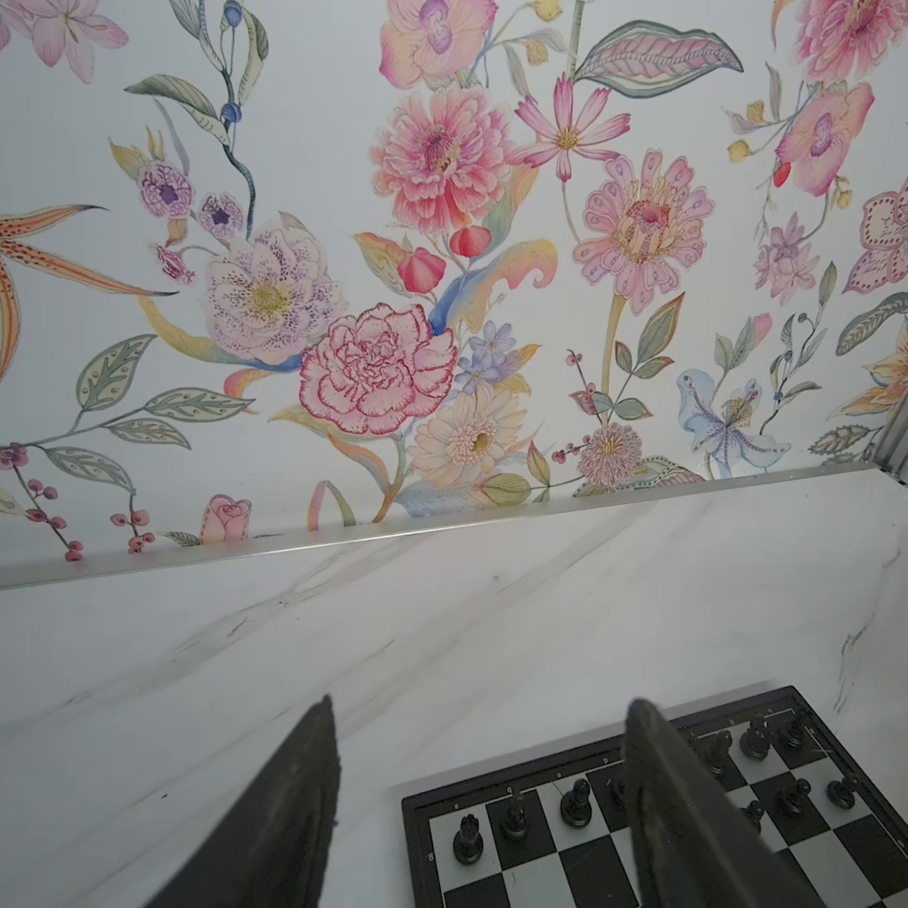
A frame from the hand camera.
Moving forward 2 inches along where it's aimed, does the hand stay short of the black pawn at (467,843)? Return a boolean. True
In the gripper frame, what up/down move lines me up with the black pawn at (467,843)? 9.4 inches down
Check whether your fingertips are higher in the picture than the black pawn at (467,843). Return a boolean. True
